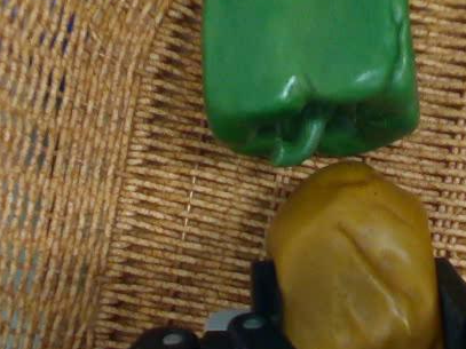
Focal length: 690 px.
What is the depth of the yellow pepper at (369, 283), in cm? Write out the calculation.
Physical size ≈ 3.9 cm
Edges: (280, 291), (435, 278)
Size in pixels = √((435 - 280)² + (291 - 278)²) = 156 px
Distance = focal length × physical size / size in pixels = 690 × 3.9 / 156 = 17.2 cm
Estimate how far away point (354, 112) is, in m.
0.199
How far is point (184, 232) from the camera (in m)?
0.254
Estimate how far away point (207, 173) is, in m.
0.254
